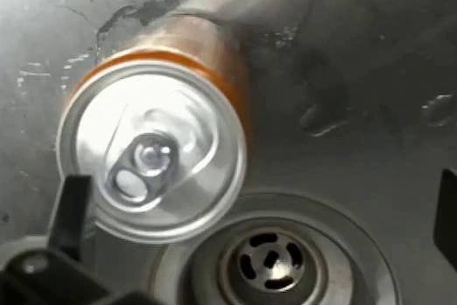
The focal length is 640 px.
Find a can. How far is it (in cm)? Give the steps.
Pixel: (153, 125)
Opposite edges: (59, 129), (245, 129)
Apparent size = 245 − 59 = 186 px
Real size ≈ 5.3 cm
Depth = focal length × real size / apparent size = 640 × 5.3 / 186 = 18.2 cm
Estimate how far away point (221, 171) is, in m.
0.178
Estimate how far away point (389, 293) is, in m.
0.291
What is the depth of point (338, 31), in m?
0.262
